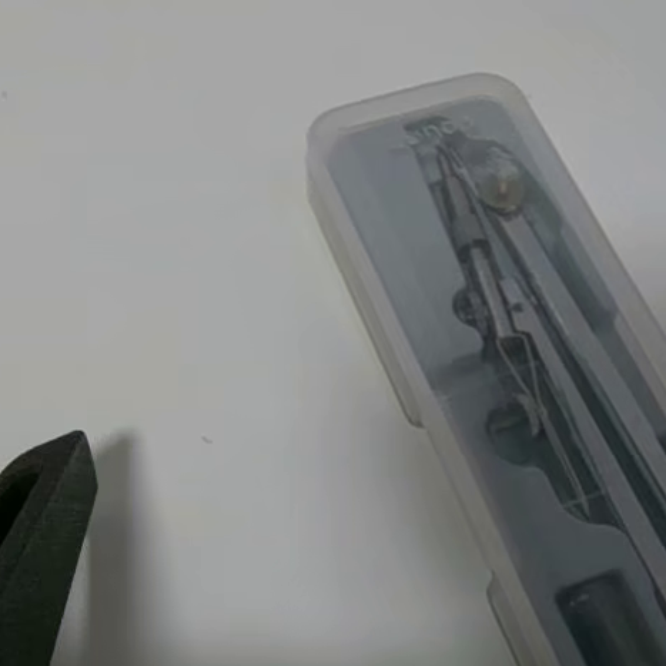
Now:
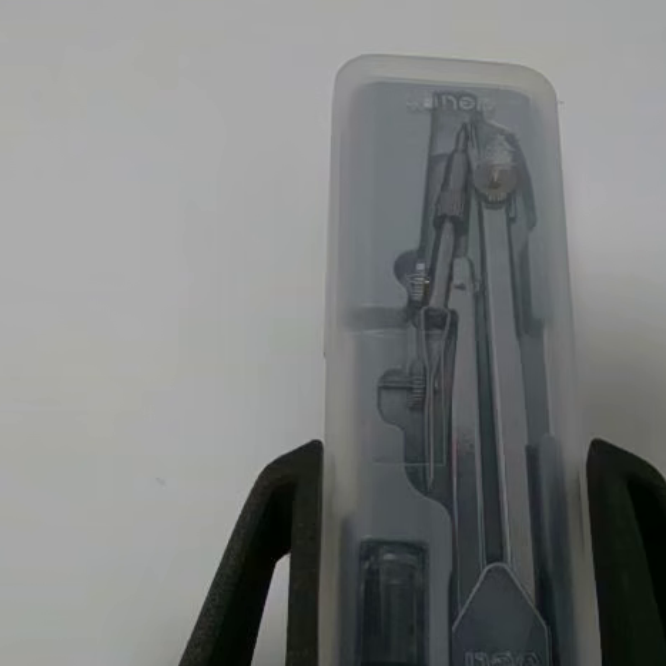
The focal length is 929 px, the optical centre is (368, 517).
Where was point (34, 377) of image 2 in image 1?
[67, 321]
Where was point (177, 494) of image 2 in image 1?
[220, 451]
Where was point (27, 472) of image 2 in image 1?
[56, 424]
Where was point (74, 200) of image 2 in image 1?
[114, 133]
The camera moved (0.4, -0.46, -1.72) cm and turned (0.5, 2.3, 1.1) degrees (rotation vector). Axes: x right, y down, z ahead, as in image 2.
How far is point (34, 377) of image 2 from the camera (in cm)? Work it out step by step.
Same point in image 1: (67, 321)
Lens distortion: small
Without the rotation = (67, 321) rotated by (-0.5, -2.3, -1.1) degrees = (22, 333)
Parallax in y = 333 − 377 = -44 px
Pixels from centre = 333 − 517 = -184 px
Depth = (focal length × move down − pixels from centre × move ahead) ÷ parallax = (929 × (-0.46) − (-184) × (-1.72)) ÷ (-44) = (-427.34 − 316.48) ÷ (-44) = -743.82 ÷ (-44) = 16.9 cm
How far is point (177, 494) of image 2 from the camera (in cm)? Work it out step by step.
Same point in image 1: (220, 451)
Lens distortion: small
Without the rotation = (220, 451) rotated by (-0.5, -2.3, -1.1) degrees = (180, 462)
Parallax in y = 462 − 494 = -32 px
Pixels from centre = 462 − 517 = -55 px
Depth = (focal length × move down − pixels from centre × move ahead) ÷ parallax = (929 × (-0.46) − (-55) × (-1.72)) ÷ (-32) = (-427.34 − 94.6) ÷ (-32) = -521.94 ÷ (-32) = 16.3 cm
